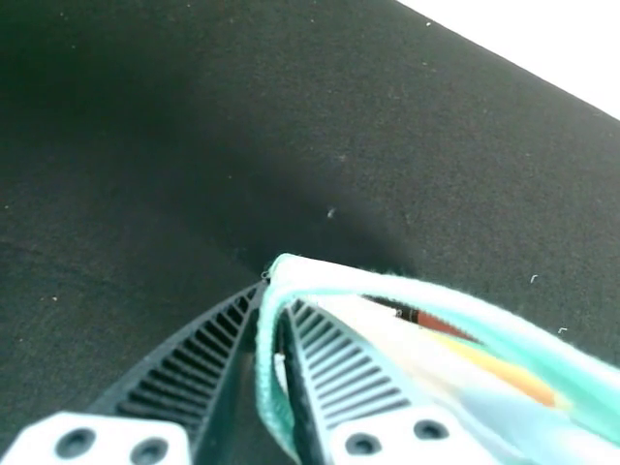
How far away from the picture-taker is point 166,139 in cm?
21.9

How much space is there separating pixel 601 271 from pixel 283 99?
0.212 metres

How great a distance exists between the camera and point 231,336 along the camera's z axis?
11.3 cm

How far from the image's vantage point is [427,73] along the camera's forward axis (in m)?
0.237

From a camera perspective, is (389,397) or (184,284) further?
(184,284)

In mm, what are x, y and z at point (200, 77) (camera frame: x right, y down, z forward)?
(-49, -74, 220)

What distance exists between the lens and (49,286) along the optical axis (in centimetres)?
21.6

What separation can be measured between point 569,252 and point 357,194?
132 mm

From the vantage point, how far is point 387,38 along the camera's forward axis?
0.233 metres

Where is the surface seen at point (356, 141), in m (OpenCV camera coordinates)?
(0.030, -0.045, 0.234)

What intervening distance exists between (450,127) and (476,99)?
21mm

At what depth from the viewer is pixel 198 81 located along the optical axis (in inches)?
8.66

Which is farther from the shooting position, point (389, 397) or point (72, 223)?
point (72, 223)

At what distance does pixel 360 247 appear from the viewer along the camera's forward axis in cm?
23.8

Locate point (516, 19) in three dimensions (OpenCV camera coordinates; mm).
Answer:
(120, -114, 243)

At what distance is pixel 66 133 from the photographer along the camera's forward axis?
21.2cm

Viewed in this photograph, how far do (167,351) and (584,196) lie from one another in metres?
0.254

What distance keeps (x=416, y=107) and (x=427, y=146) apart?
22 mm

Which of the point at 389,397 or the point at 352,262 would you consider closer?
the point at 389,397

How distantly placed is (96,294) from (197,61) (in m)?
0.126

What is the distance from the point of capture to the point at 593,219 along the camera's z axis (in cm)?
25.9
